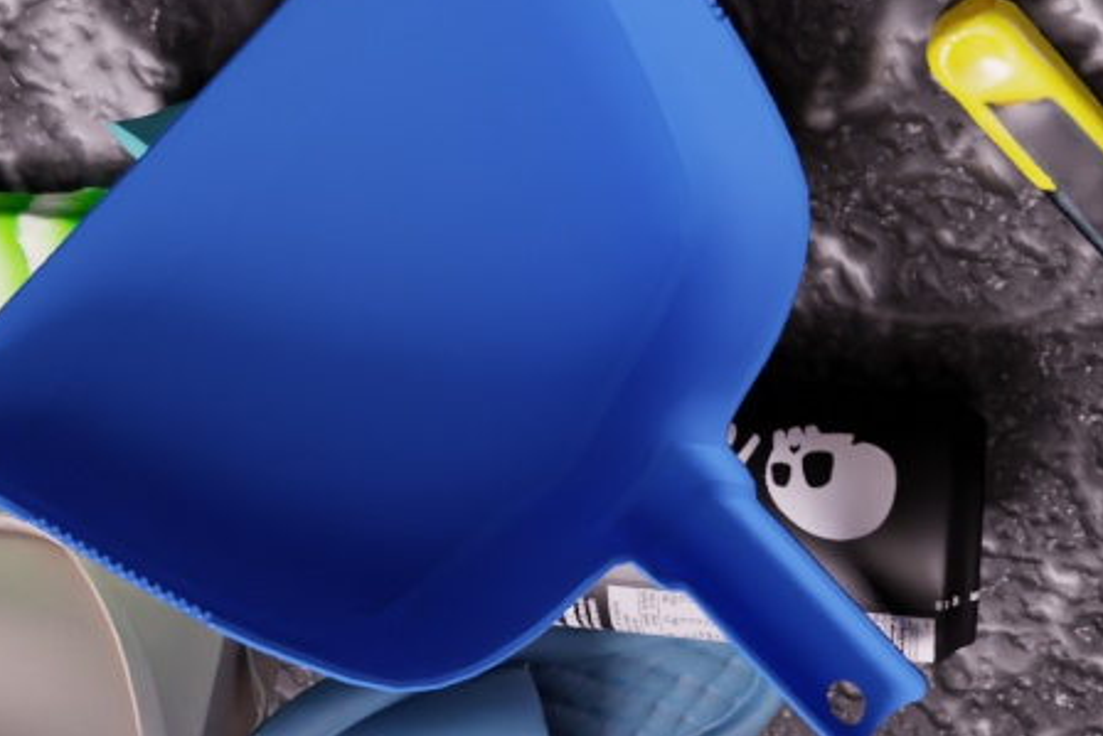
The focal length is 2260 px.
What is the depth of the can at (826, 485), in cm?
68.8
